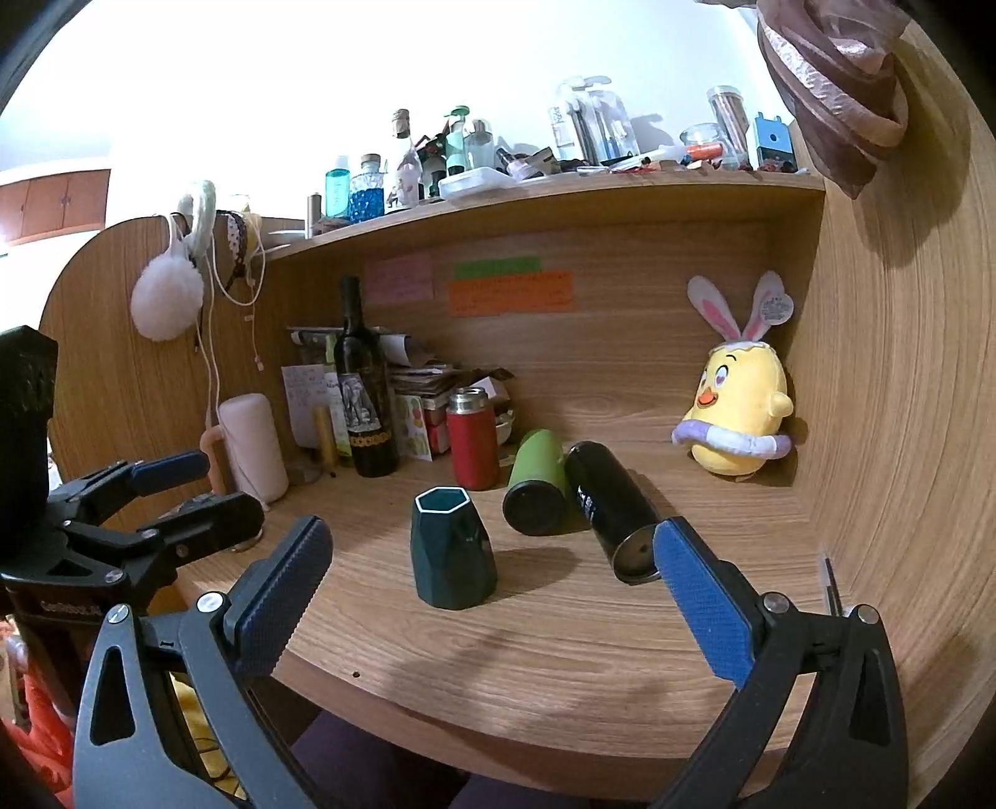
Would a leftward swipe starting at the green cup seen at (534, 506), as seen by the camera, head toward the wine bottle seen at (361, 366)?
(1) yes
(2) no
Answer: (1) yes
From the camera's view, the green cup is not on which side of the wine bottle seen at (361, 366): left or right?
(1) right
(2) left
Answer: (2) left
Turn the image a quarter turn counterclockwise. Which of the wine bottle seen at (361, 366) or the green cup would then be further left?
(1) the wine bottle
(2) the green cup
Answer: (1) the wine bottle
